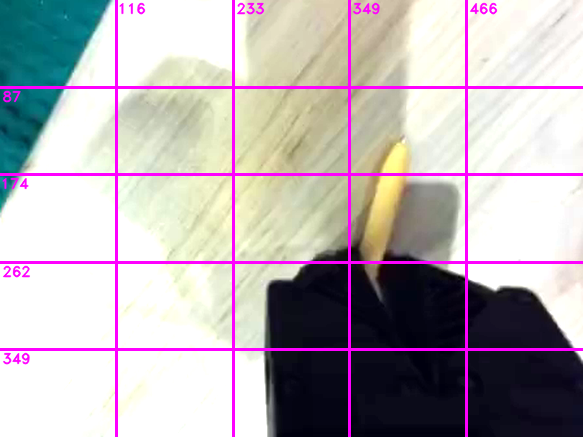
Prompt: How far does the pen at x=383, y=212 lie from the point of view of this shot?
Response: 19.7 centimetres

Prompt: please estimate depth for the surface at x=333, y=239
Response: 20.5 centimetres

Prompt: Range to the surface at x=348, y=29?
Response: 17.1 centimetres

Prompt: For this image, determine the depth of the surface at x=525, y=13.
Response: 17.8 centimetres

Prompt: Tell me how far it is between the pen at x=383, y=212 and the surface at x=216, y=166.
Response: 7.1 centimetres

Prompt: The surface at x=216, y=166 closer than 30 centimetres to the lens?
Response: Yes

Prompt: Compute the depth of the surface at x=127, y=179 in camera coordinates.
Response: 18.2 centimetres

